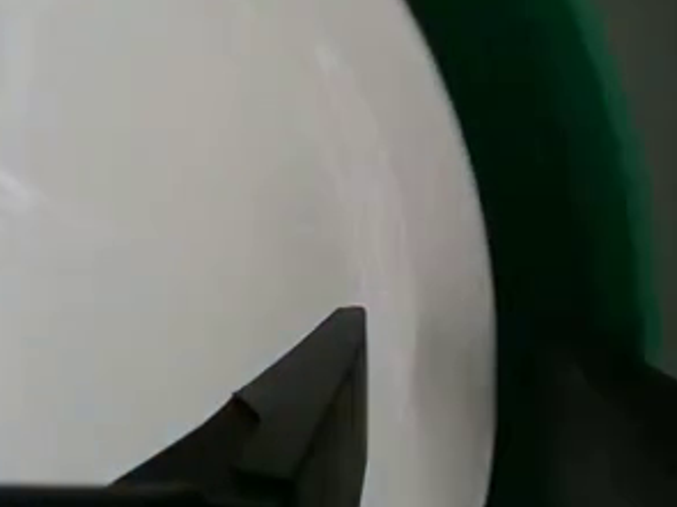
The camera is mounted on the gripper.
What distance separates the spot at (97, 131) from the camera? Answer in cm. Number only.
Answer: 15.1
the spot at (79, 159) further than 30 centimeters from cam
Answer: no
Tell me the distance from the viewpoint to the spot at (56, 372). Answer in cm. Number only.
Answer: 15.4
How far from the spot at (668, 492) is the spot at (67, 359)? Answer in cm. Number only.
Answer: 12.2
